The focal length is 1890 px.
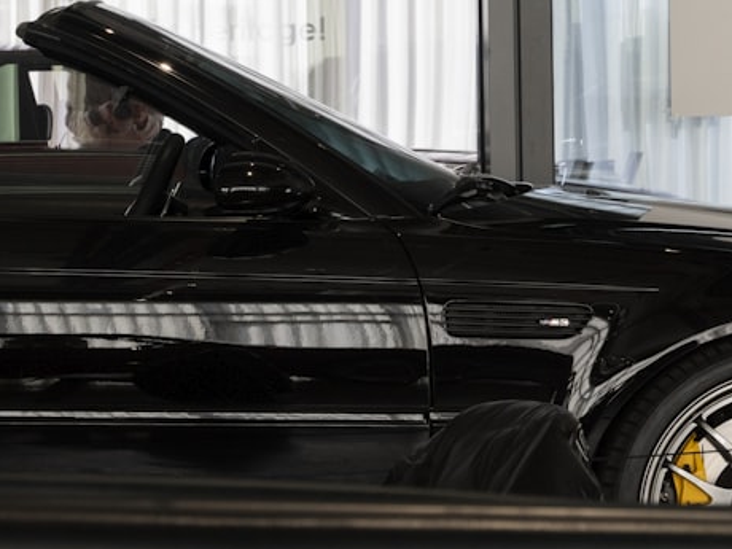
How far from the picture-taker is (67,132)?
8177mm

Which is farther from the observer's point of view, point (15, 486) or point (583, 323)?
point (583, 323)

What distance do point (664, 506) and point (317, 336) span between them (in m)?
2.85

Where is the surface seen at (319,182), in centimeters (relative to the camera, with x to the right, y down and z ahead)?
(-12, -23, 467)

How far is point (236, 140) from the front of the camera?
4.69 metres

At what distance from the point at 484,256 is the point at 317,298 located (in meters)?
0.43

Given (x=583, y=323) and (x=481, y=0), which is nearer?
(x=583, y=323)

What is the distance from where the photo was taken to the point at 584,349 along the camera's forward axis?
4.53 m

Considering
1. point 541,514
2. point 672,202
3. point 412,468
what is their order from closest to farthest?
point 541,514 → point 412,468 → point 672,202

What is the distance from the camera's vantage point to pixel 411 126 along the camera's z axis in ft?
29.3

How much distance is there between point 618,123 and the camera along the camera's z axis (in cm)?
897

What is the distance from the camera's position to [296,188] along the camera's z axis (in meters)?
4.50

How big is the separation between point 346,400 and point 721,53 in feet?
16.3

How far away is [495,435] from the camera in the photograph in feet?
6.99

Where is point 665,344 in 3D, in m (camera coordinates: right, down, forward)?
(0.72, 0.17, 4.53)

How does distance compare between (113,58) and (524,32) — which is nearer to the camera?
(113,58)

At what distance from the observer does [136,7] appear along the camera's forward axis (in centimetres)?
893

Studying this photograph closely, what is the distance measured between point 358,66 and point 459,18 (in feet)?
1.73

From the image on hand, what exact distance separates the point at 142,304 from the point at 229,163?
0.39 m

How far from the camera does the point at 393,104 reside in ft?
29.4

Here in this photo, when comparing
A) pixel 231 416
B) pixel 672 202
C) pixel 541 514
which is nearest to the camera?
pixel 541 514

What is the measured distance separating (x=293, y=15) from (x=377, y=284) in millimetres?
4640

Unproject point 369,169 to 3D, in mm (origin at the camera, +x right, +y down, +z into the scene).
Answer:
(10, -265, 4772)
